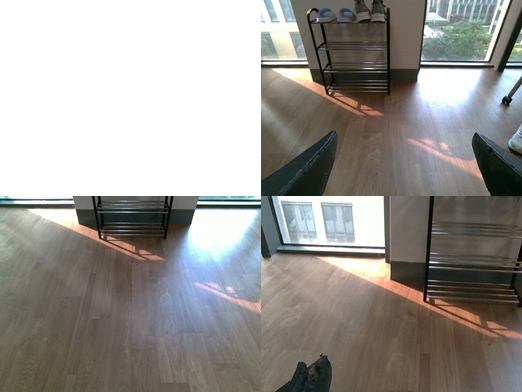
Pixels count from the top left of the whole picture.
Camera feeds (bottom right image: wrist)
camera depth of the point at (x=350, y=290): 126.8 cm.
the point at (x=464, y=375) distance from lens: 74.7 cm.
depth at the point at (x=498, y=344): 87.1 cm.
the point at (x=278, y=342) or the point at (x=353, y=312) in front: The point at (x=278, y=342).
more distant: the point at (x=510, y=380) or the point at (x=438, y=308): The point at (x=438, y=308).
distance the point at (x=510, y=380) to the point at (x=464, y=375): 14.0 cm.
